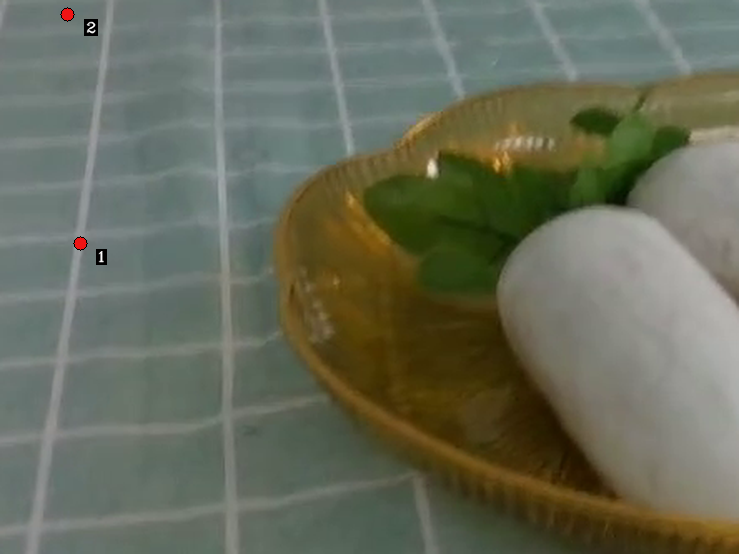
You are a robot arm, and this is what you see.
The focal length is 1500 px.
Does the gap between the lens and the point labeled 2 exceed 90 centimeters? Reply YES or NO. NO.
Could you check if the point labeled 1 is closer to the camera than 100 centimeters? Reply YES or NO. YES.
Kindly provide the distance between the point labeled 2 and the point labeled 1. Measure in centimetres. 22.9 centimeters or so.
